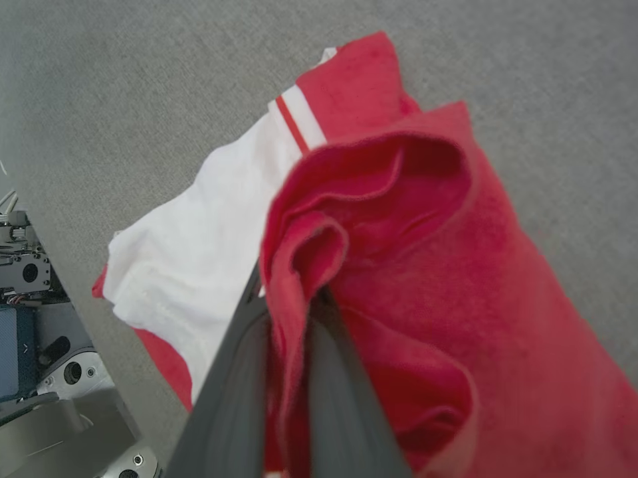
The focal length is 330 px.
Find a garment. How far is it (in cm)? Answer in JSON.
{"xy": [172, 281], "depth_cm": 14.9}
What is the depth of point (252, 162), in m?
0.144
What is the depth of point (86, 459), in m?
0.295
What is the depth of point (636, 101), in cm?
12.9
